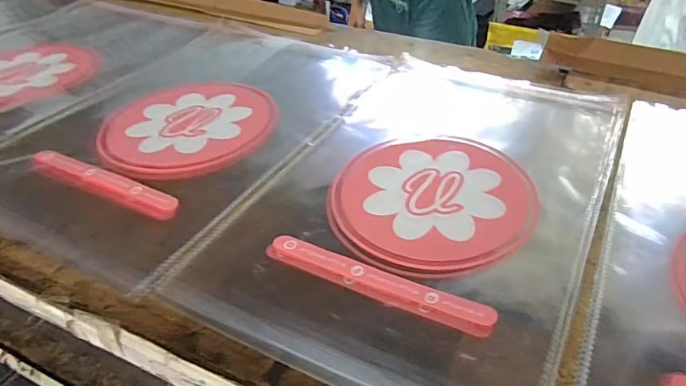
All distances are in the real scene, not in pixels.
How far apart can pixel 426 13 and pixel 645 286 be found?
1.062 meters

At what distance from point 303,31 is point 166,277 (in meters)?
0.438

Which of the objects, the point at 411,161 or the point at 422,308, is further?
the point at 411,161

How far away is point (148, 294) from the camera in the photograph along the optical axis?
31.8 cm

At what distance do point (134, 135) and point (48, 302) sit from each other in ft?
0.644

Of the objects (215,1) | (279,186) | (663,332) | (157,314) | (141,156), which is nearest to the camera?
(663,332)

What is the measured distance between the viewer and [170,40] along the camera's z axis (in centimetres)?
66.7

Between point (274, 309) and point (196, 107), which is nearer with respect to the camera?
point (274, 309)

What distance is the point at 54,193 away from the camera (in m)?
0.407

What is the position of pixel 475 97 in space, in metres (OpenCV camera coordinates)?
(0.142, -0.101, 0.477)

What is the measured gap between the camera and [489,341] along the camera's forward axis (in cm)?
25.9

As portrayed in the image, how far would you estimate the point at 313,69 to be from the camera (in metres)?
0.551

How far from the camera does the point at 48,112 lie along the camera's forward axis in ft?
1.702

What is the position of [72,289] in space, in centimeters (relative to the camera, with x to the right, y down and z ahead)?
(-17.7, 6.5, 32.8)

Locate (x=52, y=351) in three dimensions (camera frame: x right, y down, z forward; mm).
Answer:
(-403, 225, 690)

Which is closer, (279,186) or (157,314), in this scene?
(157,314)

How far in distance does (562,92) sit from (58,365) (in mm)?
746

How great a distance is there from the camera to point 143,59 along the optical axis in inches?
24.42

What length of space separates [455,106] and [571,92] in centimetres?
13.0

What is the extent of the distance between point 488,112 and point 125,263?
34.6 cm

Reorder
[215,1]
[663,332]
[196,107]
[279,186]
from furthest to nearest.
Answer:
[215,1] → [196,107] → [279,186] → [663,332]

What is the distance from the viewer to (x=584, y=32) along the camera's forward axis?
2294 millimetres

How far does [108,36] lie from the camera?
26.10 inches
